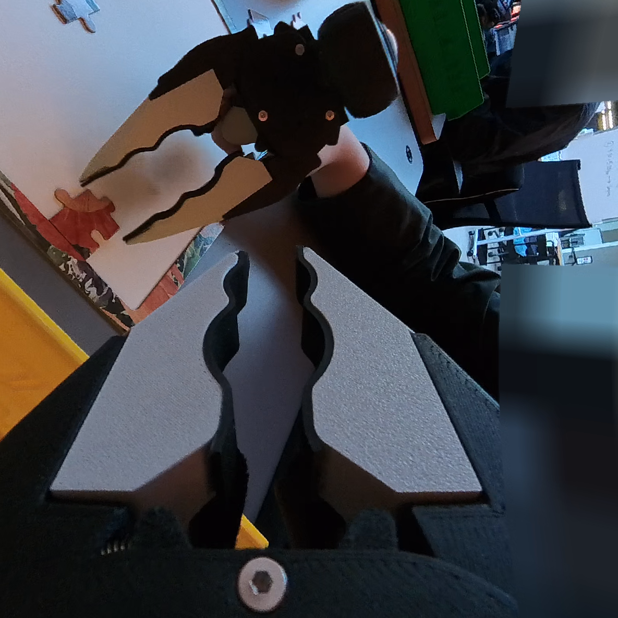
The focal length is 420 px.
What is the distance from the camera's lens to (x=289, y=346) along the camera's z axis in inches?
16.63

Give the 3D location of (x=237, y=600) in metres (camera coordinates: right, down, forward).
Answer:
(-0.009, 0.034, 0.050)

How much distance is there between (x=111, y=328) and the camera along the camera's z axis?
257mm

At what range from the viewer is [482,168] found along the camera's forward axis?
125.2 centimetres

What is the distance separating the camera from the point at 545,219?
143.7cm

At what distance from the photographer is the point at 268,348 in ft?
1.287

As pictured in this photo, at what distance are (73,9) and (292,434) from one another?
1.225 ft

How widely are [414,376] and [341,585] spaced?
0.142ft

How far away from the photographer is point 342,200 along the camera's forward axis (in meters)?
0.417

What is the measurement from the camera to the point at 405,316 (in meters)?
0.525

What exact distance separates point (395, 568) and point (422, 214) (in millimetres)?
430

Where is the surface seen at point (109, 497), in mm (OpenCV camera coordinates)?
(-30, 28, 63)

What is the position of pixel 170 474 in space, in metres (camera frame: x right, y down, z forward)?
(-0.022, 0.026, 0.066)

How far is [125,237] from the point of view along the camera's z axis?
260mm

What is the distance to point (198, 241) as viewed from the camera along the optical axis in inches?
12.87
